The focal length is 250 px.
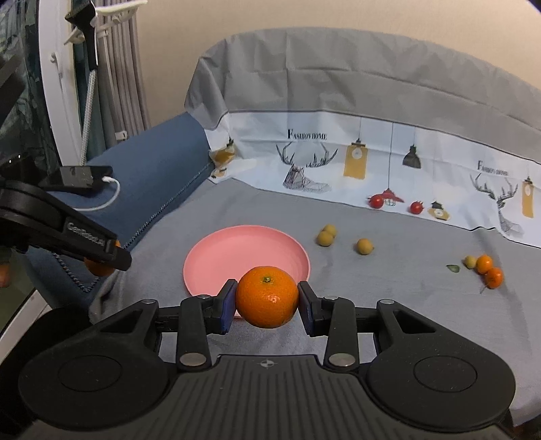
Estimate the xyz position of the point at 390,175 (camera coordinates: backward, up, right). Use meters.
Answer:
(-0.638, 0.142, 0.339)

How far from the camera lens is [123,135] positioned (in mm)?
782

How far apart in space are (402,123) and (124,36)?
1109 millimetres

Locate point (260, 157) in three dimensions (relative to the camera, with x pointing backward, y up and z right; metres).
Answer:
(-0.749, 0.210, -0.023)

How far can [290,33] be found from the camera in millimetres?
585

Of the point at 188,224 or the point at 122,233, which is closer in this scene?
the point at 122,233

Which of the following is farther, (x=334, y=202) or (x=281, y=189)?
(x=281, y=189)

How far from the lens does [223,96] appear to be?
2.231 feet

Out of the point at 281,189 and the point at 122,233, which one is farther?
the point at 281,189

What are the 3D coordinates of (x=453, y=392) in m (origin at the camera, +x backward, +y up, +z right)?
(-0.036, -0.037, 0.042)

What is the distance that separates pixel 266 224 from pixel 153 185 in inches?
9.80

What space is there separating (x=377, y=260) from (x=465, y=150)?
50.3 centimetres

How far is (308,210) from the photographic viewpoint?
1.837 ft

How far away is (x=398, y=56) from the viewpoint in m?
0.530

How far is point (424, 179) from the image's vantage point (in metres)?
0.607

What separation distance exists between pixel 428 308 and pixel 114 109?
1.087m

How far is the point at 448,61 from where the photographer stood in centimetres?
48.4

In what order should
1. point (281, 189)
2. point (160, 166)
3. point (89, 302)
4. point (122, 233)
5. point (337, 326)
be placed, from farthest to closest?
point (281, 189), point (160, 166), point (122, 233), point (89, 302), point (337, 326)

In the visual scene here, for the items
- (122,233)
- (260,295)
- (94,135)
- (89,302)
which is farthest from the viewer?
(94,135)

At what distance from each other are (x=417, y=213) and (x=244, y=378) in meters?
0.596

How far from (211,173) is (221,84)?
28.0 centimetres

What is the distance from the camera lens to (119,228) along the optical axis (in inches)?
15.43

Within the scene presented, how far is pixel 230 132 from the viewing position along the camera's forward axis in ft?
2.240
